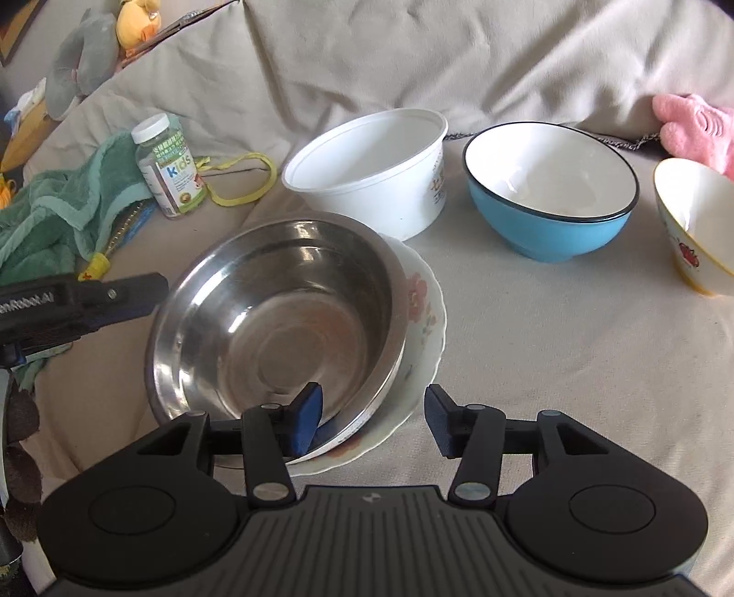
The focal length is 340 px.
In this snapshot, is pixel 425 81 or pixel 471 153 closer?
pixel 471 153

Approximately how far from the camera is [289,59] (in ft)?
1.268

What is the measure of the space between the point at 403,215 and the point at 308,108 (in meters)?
0.325

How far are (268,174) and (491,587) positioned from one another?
0.534m

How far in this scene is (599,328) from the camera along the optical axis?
20.5 cm

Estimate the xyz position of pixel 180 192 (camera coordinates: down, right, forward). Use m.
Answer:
(-0.170, -0.278, 0.424)

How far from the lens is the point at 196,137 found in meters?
0.517

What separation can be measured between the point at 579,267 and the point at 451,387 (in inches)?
5.63

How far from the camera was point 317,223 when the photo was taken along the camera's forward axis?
184 mm

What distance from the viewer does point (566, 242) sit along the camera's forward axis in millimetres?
195

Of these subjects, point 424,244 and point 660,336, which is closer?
point 660,336

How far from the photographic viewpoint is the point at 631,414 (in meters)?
0.167

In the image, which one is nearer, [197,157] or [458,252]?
[458,252]

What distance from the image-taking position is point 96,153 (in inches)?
16.32

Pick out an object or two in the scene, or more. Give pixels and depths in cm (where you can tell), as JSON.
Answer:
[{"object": "pink plush toy", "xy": [697, 129]}, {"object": "white plastic tub", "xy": [372, 175]}, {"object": "small yellow-rimmed painted bowl", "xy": [697, 225]}, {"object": "green towel", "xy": [55, 207]}, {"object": "white floral plate", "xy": [420, 317]}, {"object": "vitamin bottle", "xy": [168, 170], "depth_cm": 39.0}]

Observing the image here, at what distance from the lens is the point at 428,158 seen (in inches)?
9.11

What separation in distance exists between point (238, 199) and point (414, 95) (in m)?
0.281

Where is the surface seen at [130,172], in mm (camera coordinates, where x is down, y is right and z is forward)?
(-220, -390, 421)
